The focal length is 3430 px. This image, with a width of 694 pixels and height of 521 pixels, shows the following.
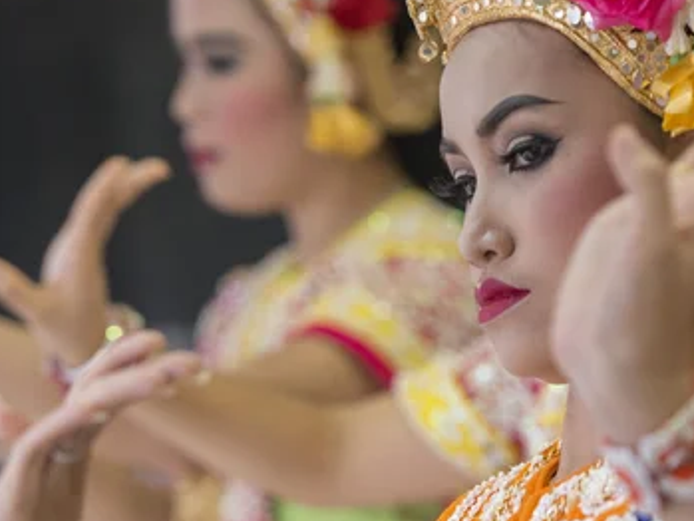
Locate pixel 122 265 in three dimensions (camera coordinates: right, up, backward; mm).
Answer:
(-445, -10, -6791)

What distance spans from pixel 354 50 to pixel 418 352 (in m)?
0.50

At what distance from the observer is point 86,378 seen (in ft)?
7.80

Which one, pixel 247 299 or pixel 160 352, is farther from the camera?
pixel 247 299

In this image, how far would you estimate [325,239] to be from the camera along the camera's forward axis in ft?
14.4

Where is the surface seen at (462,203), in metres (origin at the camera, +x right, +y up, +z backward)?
(0.08, 0.04, -2.38)

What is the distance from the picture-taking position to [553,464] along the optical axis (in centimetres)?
208

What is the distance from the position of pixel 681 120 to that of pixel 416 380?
4.95 ft

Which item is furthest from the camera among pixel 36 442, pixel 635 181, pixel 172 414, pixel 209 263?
pixel 209 263

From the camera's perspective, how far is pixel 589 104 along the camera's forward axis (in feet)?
6.34

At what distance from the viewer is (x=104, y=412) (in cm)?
236

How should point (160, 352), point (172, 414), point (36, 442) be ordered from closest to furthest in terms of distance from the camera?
point (36, 442), point (160, 352), point (172, 414)

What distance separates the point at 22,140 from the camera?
697 cm

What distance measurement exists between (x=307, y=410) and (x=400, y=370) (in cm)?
51

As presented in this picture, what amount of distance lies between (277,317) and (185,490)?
0.27 meters

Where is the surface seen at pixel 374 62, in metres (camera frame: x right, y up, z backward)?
(0.04, 0.25, -4.33)

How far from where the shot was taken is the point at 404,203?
4313 millimetres

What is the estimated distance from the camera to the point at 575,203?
6.28ft

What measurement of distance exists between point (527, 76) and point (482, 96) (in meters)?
0.04

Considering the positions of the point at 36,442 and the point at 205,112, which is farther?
the point at 205,112

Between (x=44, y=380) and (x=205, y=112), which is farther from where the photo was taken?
(x=205, y=112)

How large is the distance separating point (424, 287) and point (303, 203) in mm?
395

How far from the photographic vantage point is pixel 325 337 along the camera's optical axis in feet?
13.2
